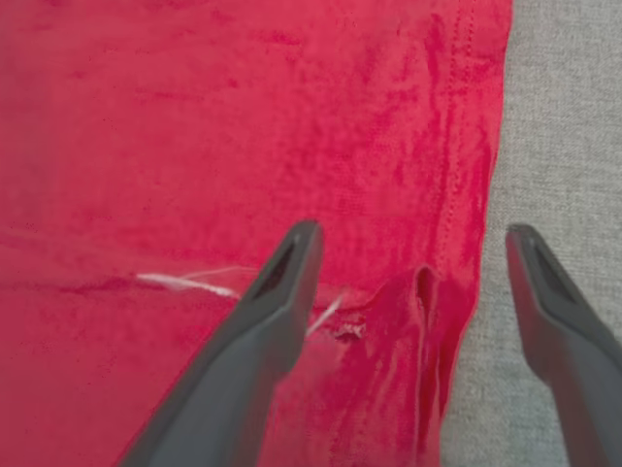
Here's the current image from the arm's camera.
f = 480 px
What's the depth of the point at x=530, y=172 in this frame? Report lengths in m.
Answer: ~0.140 m
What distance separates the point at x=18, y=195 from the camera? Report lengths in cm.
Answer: ~18.0 cm
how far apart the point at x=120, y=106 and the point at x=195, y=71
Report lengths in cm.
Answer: ~2.9 cm
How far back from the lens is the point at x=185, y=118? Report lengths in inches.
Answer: ~6.9 in
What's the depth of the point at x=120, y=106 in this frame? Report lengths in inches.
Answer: ~7.2 in
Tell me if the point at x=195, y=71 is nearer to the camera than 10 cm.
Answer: No
